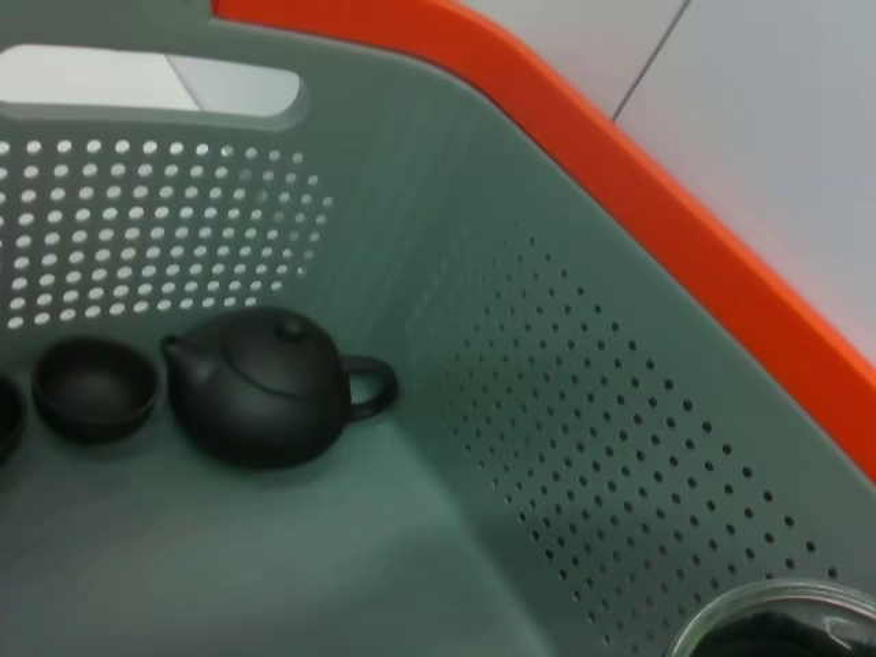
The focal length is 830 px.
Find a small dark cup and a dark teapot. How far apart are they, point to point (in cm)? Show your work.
Small dark cup: at (95, 388), depth ~ 34.8 cm
Dark teapot: at (268, 392), depth ~ 34.0 cm
Offset across the image ~ 7.3 cm
Depth offset = 34.8 - 34.0 = 0.8 cm
Total distance = sqrt(offset across the image**2 + depth offset**2) = sqrt(7.3**2 + 0.8**2) = 7.3 cm
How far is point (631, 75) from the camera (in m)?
0.33
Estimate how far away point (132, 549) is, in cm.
31.6
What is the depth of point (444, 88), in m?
0.34
